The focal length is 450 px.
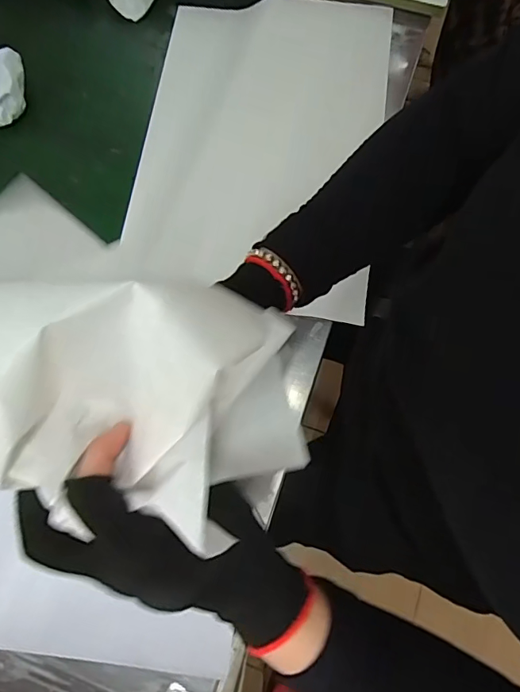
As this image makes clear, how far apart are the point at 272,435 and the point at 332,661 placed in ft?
0.48

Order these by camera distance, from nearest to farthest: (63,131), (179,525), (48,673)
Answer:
(179,525), (48,673), (63,131)

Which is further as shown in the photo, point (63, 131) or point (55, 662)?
point (63, 131)

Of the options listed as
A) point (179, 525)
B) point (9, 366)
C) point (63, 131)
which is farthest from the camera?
point (63, 131)

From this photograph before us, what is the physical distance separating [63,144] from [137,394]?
0.53m

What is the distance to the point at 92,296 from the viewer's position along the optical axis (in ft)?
0.65

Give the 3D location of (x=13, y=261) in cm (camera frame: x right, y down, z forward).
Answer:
(-12.7, -4.4, 23.1)

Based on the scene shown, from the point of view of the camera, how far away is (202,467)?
214 mm

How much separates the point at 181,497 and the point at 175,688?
0.35 metres

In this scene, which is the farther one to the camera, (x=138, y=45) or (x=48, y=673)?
(x=138, y=45)

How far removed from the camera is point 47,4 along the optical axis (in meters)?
0.66

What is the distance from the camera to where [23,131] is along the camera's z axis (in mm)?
617

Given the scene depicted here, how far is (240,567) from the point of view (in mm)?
259

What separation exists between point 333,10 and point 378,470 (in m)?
0.63

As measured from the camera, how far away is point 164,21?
666 mm

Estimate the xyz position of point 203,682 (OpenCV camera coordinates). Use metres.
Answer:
(-0.052, 0.314, 0.450)

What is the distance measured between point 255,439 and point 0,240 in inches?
6.55

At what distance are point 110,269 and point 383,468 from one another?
0.30 m

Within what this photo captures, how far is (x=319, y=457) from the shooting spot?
0.43 m

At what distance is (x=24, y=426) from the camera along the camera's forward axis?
0.21 m

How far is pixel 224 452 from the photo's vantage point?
24.8 cm

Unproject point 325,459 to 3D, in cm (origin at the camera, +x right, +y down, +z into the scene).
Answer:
(6.1, 10.4, 42.7)

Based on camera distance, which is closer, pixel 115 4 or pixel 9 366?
pixel 9 366
